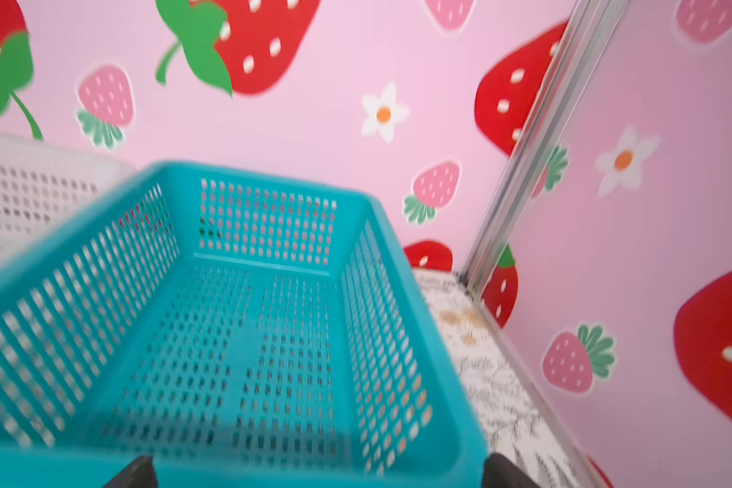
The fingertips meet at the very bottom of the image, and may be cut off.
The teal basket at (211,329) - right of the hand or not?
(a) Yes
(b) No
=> b
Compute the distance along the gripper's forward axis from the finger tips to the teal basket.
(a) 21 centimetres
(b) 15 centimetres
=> a
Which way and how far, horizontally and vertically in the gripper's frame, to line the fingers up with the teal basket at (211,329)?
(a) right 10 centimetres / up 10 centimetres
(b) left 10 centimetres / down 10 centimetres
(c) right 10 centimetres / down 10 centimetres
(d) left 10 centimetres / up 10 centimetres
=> b
